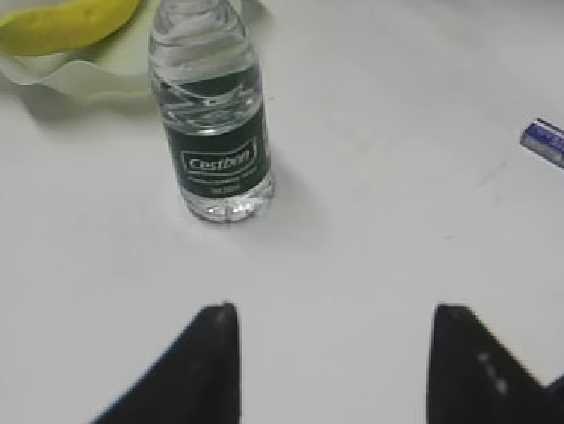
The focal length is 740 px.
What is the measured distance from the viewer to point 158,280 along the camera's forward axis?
435 millimetres

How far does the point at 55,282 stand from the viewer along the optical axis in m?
0.440

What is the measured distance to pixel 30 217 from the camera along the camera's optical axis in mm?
473

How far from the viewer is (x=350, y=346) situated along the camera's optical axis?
1.308 feet

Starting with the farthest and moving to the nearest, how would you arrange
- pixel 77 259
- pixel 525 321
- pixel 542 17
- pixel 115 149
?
pixel 542 17 → pixel 115 149 → pixel 77 259 → pixel 525 321

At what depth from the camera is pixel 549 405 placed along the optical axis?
0.288 ft

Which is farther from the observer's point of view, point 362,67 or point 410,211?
point 362,67

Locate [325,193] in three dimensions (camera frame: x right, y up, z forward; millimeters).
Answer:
(28, 12, 466)

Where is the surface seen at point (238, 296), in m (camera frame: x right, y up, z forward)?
(-0.024, -0.047, 0.424)

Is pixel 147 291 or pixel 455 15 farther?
pixel 455 15

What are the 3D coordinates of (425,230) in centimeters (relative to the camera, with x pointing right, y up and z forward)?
(8.6, -1.1, 44.2)

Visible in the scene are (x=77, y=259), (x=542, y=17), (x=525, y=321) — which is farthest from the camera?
(x=542, y=17)

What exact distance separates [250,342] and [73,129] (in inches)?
8.43

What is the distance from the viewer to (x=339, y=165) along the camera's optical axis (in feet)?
1.574

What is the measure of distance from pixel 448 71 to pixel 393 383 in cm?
24.7

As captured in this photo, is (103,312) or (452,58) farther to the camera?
(452,58)

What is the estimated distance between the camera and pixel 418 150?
48.3 centimetres

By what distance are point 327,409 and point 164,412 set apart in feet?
0.994

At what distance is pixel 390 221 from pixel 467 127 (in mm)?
97

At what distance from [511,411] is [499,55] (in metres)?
0.491

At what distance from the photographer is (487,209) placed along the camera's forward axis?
0.447 metres

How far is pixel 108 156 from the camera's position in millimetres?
501

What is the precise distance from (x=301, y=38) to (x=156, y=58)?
8.60 inches
